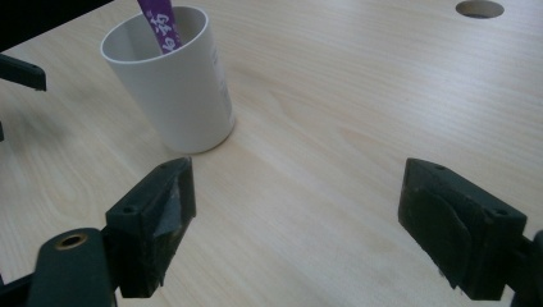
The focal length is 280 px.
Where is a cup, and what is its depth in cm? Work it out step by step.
Location: (173, 90)
Opposite edges: (130, 94), (222, 67)
Size in pixels = sqrt((222 - 130)**2 + (94 - 67)**2) = 96 px
Real size ~ 6.9 cm
Distance from the camera = focal length * real size / size in pixels = 280 * 6.9 / 96 = 20.1 cm
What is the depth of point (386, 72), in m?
0.282
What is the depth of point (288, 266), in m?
0.176
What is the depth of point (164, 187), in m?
0.076
